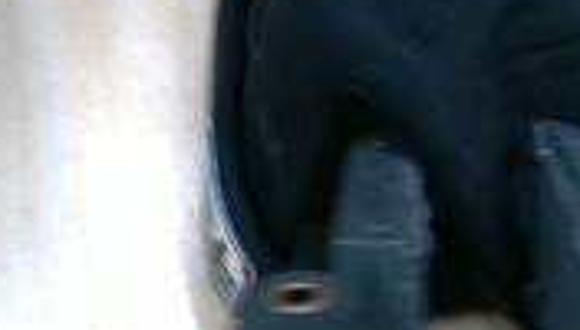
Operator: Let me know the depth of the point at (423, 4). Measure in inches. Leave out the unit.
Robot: 5.6
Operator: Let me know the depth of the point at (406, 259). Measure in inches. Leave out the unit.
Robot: 3.0
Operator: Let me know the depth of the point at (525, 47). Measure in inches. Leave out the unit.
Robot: 5.3
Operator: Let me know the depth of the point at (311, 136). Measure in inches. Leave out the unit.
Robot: 4.5
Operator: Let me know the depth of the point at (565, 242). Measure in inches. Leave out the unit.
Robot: 3.2
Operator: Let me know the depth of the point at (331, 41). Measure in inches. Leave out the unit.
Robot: 4.5
